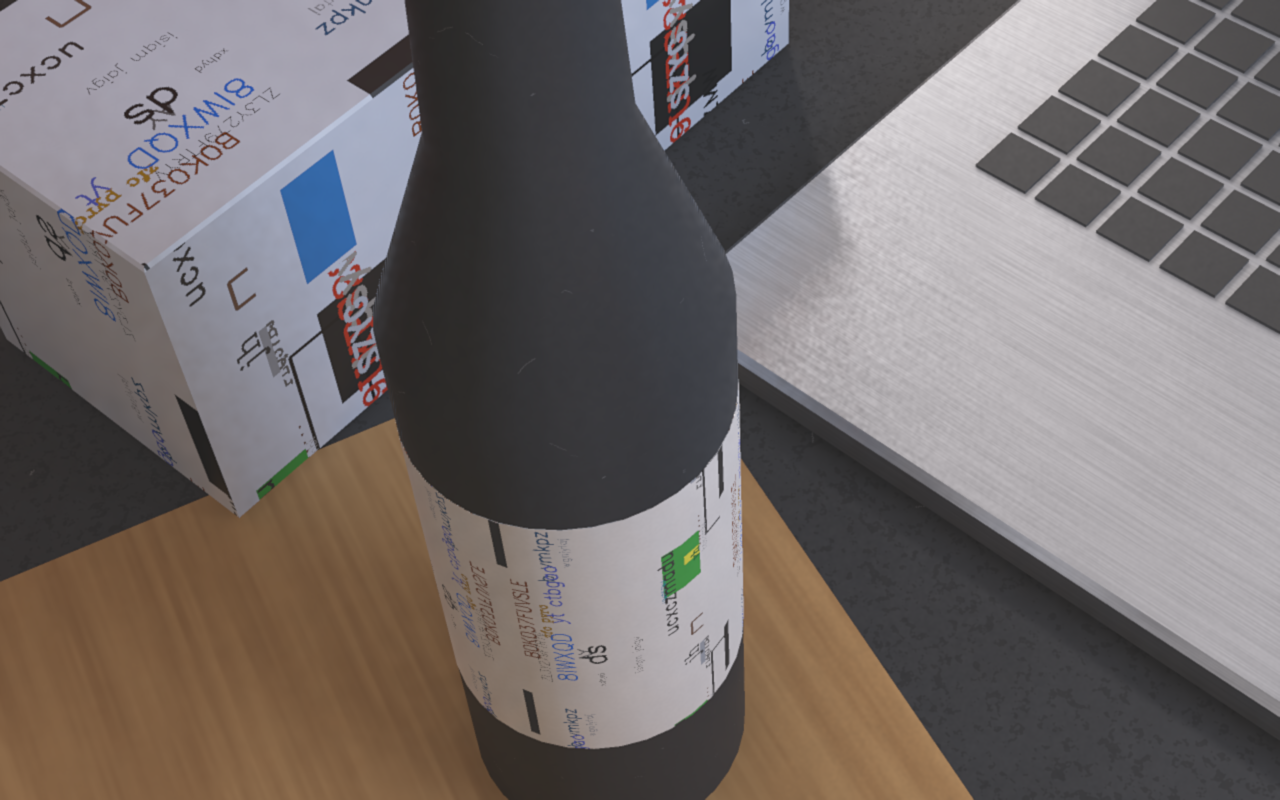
- Tell which is farther away: the spot at [1271, 700] or the spot at [557, 554].
A. the spot at [1271, 700]
B. the spot at [557, 554]
- A.
- Camera distance of the spot at [1242, 367]?
A. 14 cm
B. 45 cm
C. 8 cm
D. 25 cm
- B.
- In this picture, how far from the camera is the spot at [219, 772]?
A. 71 cm
B. 41 cm
C. 211 cm
D. 122 cm
- B.
- Let me know the depth of the spot at [432, 374].
A. 15 cm
B. 56 cm
C. 106 cm
D. 29 cm
- D.
- So how far away from us is the spot at [250, 118] in this picture?
A. 29 cm
B. 41 cm
C. 21 cm
D. 58 cm
- B.
